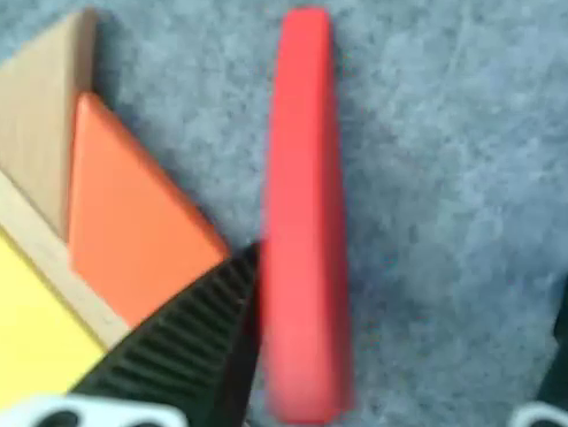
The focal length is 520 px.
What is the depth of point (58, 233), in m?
0.104
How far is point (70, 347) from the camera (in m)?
0.112
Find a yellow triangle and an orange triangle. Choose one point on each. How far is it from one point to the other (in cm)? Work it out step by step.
Yellow triangle: pixel (18, 345), depth ≈ 11.4 cm
Orange triangle: pixel (140, 242), depth ≈ 10.3 cm
Offset across the image ≈ 3.9 cm
Depth offset = 11.4 - 10.3 = 1.1 cm
Straight-line distance = √(offset across the image² + depth offset²) = √(3.9² + 1.1²) = 4.1 cm
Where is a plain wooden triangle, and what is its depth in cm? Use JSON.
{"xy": [15, 111], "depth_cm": 9.6}
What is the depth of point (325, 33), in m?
0.088
